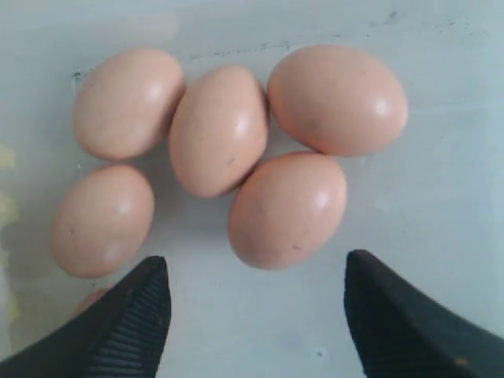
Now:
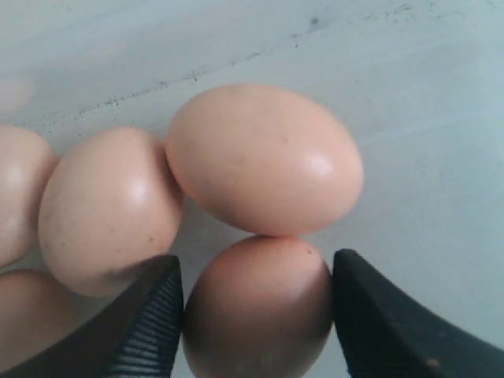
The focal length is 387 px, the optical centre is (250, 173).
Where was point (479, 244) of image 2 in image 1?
[470, 205]
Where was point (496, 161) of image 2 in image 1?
[491, 146]
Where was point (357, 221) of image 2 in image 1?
[383, 176]
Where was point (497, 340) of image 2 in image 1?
[473, 280]
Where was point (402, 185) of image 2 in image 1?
[421, 154]
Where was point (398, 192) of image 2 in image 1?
[417, 158]
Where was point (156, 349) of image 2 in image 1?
on the gripper
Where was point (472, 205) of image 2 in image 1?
[469, 176]
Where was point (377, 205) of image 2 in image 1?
[400, 166]
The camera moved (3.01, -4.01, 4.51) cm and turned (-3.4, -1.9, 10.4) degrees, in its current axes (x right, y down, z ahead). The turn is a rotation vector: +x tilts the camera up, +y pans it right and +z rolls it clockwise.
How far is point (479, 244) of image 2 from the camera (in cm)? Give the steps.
Same point in image 1: (470, 205)
Lens distortion: small
With the camera's turn undone = (470, 205) rotated by (3.4, 1.9, -10.4) degrees = (487, 140)
Parallax in y = 140 - 244 = -104 px
Pixels from centre = 140 - 173 = -33 px
Depth = (focal length * move down - pixels from centre * move ahead) / parallax = (387 * (-4.01) - (-33) * 4.51) / (-104) = (-1551.87 - (-148.83)) / (-104) = -1403.04 / (-104) = 13.5 cm
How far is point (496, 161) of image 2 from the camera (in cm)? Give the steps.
Same point in image 1: (491, 146)
Lens distortion: small
With the camera's turn undone = (491, 146) rotated by (3.4, 1.9, -10.4) degrees = (500, 76)
Parallax in y = 76 - 161 = -85 px
Pixels from centre = 76 - 173 = -97 px
Depth = (focal length * move down - pixels from centre * move ahead) / parallax = (387 * (-4.01) - (-97) * 4.51) / (-85) = (-1551.87 - (-437.47)) / (-85) = -1114.4 / (-85) = 13.1 cm
